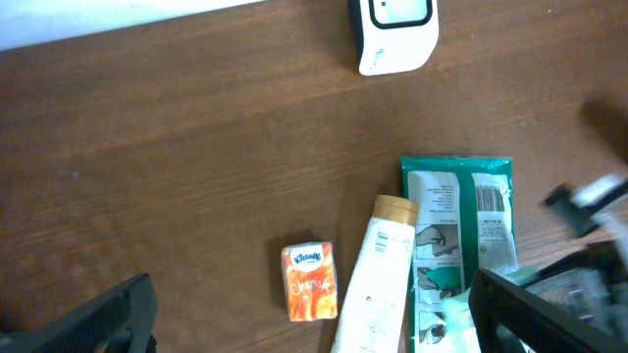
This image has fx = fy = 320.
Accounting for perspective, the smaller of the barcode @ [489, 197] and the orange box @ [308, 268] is the barcode.
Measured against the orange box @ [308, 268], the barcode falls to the right in the image.
